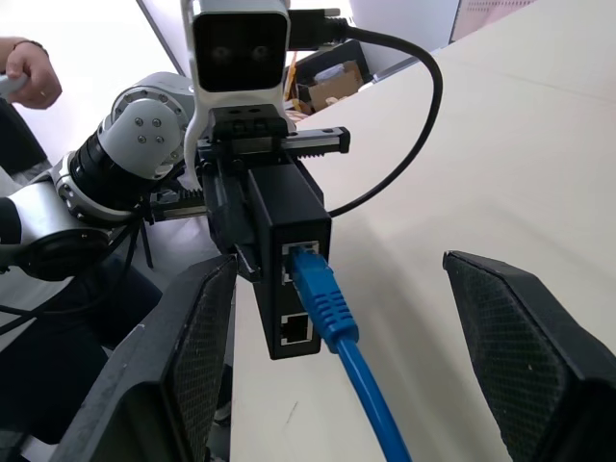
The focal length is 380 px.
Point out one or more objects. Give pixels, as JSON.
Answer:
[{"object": "blue Ethernet cable", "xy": [367, 395]}]

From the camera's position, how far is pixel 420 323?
0.825ft

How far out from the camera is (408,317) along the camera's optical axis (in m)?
0.26

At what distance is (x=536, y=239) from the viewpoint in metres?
0.26

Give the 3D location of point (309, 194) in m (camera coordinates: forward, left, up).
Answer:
(0.136, -0.002, 0.013)

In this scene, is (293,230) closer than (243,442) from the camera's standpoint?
Yes

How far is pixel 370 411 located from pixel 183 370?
1.51 inches

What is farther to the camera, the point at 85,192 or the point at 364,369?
the point at 85,192

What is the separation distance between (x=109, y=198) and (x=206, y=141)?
5.26 inches

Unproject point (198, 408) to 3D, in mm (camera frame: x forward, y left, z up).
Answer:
(69, 19, -33)

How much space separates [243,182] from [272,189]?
29 mm

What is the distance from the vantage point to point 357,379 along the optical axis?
8.1cm

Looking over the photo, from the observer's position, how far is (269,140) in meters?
0.18

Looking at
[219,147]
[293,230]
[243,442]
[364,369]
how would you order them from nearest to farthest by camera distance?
[364,369], [293,230], [219,147], [243,442]

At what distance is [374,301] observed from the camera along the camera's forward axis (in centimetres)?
28.4

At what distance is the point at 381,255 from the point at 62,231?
0.24 meters

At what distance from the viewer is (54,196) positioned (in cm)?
28.0

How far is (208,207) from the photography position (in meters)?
0.15
